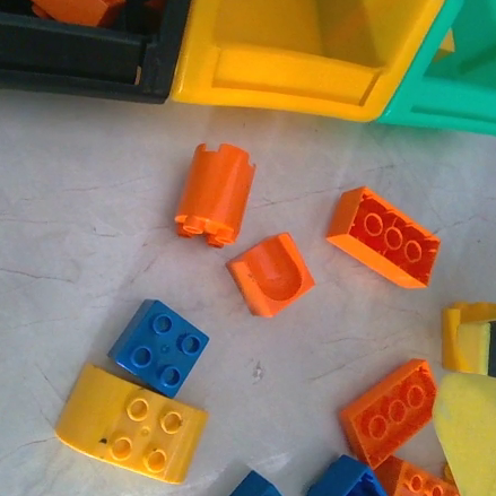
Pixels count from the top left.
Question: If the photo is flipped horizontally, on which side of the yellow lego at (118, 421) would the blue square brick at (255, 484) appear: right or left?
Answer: Left

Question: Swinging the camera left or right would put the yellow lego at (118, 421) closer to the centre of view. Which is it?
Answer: Left

